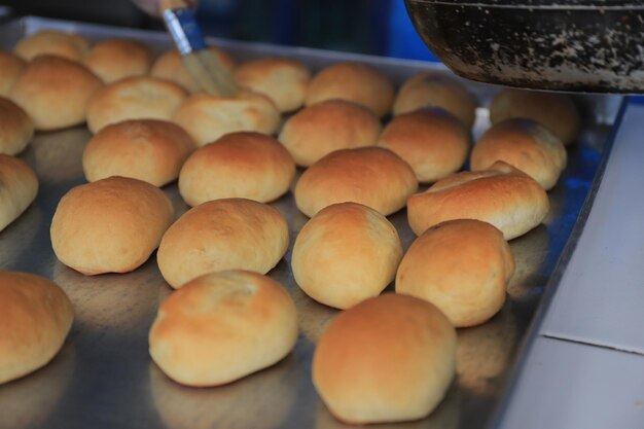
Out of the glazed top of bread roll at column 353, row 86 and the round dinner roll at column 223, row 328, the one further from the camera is the glazed top of bread roll.
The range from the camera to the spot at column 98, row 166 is 93.9 cm.
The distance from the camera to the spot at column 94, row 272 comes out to 82.4 cm.
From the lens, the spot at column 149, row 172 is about 93.8 cm away.
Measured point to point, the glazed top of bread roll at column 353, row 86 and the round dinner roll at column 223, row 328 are 40.1 cm apart.
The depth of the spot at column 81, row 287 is 81.6 cm.
